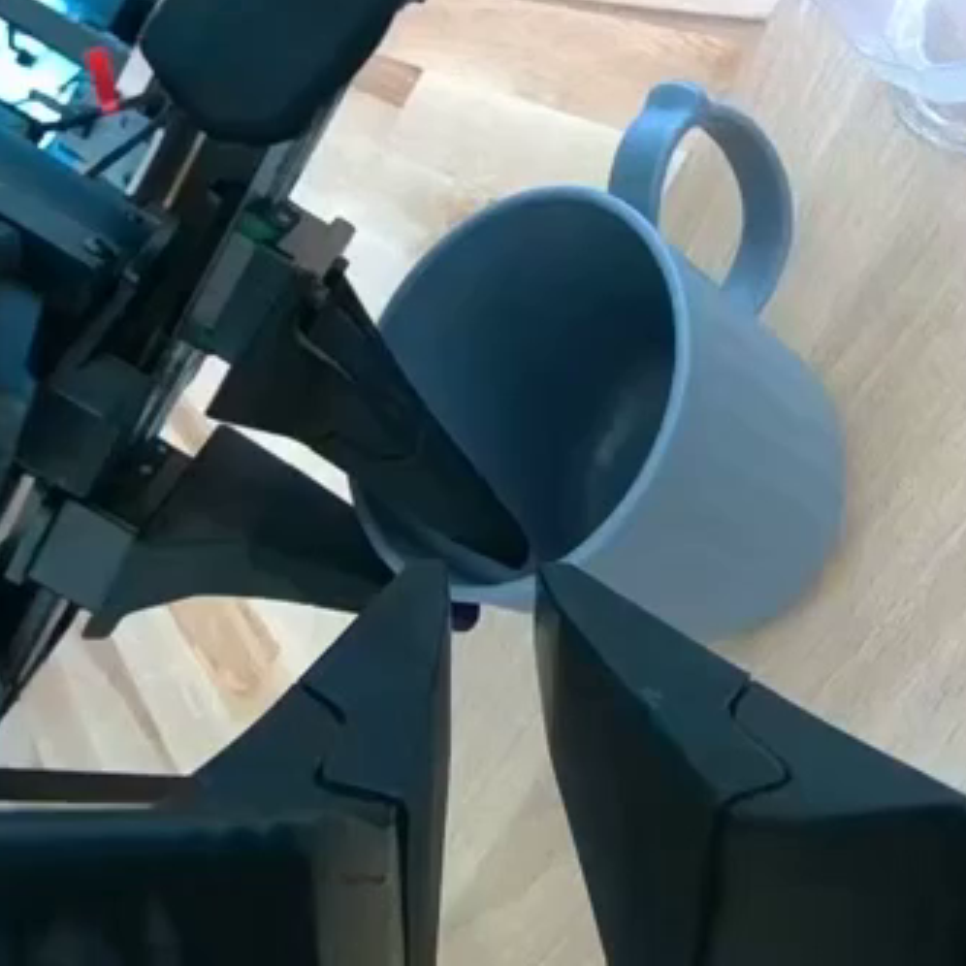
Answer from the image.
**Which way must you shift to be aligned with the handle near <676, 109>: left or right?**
I'd say right.

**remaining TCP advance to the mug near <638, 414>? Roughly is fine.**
14 centimeters more.

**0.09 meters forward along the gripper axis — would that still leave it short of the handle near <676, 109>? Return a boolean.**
True

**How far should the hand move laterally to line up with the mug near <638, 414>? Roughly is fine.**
Looks like 4 centimeters right.

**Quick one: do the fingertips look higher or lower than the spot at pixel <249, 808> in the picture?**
The fingertips are higher in the picture.

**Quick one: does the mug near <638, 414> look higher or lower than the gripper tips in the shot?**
The mug near <638, 414> is higher in the shot.

